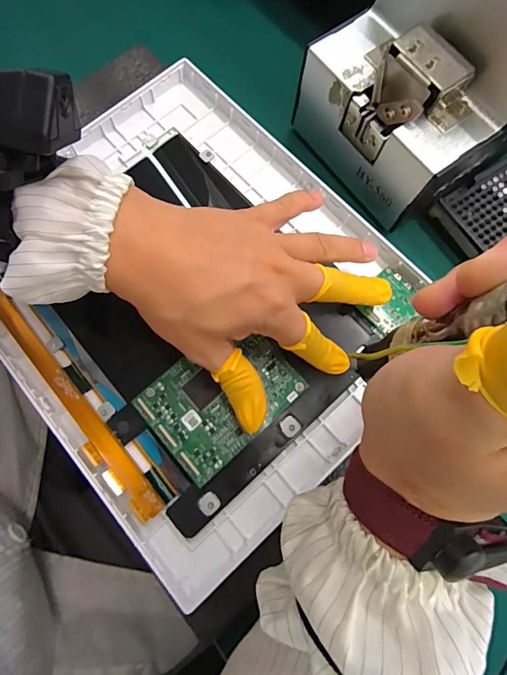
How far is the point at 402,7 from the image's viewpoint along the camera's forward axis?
0.265m

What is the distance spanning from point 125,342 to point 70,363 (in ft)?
0.296

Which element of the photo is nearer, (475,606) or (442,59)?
(475,606)

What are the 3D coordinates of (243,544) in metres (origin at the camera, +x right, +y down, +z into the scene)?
(-0.008, 0.126, 0.259)

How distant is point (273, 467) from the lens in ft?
0.876

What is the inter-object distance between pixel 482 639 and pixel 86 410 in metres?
0.222

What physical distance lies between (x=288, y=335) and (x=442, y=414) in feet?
0.426

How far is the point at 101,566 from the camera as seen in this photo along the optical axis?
1.320ft

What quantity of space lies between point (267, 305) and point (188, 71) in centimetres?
24.7

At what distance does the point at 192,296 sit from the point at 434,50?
204 millimetres

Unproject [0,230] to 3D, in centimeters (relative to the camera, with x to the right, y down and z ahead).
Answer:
(-12.2, -5.2, 17.9)

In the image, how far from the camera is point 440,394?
10.7 centimetres

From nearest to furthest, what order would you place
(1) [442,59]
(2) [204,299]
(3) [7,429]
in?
1. (2) [204,299]
2. (1) [442,59]
3. (3) [7,429]

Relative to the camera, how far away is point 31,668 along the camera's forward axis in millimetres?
281

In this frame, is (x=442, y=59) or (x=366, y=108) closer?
(x=442, y=59)

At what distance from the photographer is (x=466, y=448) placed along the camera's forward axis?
108 mm

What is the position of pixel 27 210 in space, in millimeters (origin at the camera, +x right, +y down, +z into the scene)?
(-102, -57, 168)

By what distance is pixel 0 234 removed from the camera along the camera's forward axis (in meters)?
0.180

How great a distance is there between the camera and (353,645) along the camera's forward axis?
14.5cm

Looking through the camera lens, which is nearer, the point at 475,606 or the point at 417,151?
the point at 475,606

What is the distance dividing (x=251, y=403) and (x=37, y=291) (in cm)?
12.7

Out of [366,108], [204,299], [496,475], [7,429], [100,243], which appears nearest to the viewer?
[496,475]

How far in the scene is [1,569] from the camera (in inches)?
12.02
